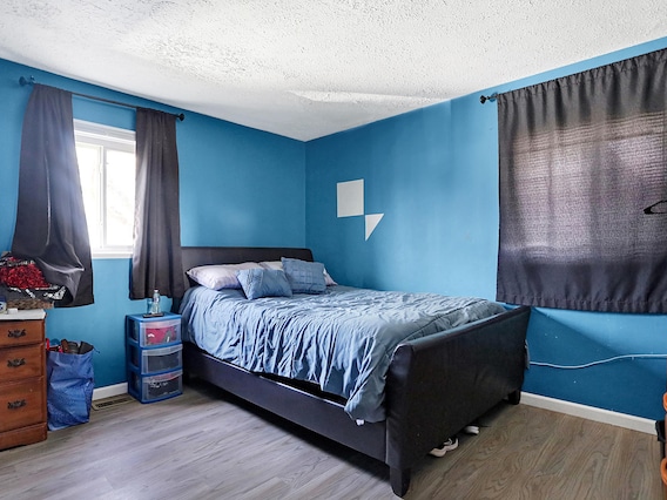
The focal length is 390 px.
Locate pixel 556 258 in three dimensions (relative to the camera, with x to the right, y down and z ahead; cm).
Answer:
(156, 6, 284)

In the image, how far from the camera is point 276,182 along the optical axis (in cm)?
436

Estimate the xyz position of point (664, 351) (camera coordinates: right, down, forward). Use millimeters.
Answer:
(2025, 624, 2497)

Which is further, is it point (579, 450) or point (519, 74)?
point (519, 74)

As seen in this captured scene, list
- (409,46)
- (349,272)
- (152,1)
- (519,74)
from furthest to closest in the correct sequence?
(349,272) > (519,74) > (409,46) > (152,1)

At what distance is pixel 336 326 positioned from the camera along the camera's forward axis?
6.90 feet

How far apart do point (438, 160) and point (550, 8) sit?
1.46m

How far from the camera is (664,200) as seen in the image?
2.45 metres

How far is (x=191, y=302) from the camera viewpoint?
326 cm

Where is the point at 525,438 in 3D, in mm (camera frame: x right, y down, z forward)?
(1159, 1141, 2431)

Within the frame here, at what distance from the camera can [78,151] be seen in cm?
304

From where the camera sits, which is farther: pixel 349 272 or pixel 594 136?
pixel 349 272

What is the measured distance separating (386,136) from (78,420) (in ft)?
11.2

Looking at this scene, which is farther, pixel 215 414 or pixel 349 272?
pixel 349 272

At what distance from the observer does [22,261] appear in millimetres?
2541

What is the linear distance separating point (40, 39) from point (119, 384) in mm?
2497

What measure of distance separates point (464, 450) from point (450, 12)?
8.00ft

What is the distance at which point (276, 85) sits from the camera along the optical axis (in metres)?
3.08

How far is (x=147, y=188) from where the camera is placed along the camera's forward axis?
10.6ft

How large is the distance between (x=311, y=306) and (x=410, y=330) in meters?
0.84

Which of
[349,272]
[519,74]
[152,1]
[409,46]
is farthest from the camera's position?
[349,272]

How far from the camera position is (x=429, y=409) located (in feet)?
6.51

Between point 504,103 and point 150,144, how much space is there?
2869 millimetres
